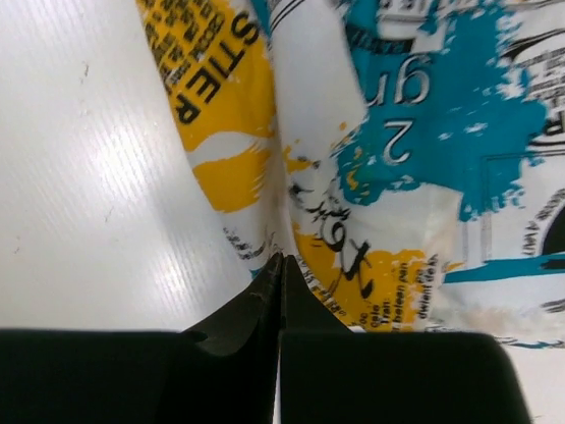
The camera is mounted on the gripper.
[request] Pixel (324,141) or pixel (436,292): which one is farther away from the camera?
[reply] pixel (436,292)
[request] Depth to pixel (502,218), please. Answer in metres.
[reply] 0.161m
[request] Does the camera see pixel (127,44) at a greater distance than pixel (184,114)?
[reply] yes
